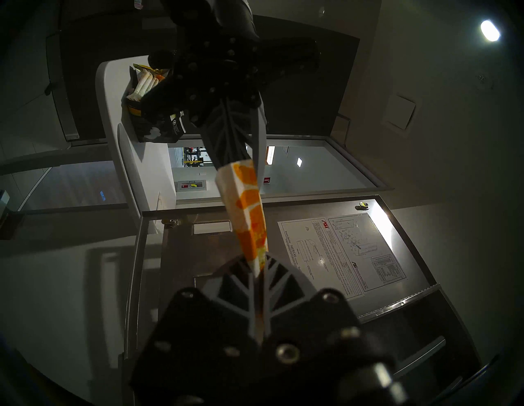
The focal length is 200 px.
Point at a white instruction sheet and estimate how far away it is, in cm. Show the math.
Pixel: (342, 254)
Edge pixels: (328, 218), (358, 295)
Apparent size = √((358 − 328)² + (295 − 218)²) = 83 px
Physical size ≈ 19.6 cm
Distance from the camera = focal length × physical size ÷ apparent size = 200 × 19.6 ÷ 83 = 47.2 cm
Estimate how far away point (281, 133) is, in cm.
187.6
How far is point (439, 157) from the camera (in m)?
1.198
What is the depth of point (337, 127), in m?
2.028
